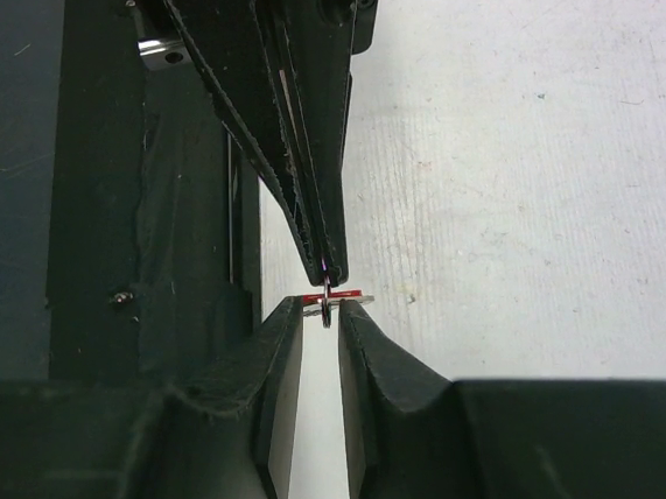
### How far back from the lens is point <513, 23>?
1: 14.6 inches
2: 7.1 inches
1

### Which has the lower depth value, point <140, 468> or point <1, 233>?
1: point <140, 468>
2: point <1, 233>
1

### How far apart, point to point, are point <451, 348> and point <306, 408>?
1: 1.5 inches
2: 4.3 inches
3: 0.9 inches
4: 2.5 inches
2

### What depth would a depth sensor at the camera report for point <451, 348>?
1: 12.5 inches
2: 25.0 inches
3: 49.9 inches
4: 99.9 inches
1

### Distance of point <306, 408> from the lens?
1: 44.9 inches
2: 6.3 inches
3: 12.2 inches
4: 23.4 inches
3

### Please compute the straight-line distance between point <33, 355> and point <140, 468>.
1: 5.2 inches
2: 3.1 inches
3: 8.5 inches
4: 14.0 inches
4

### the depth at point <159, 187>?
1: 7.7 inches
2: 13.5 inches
2

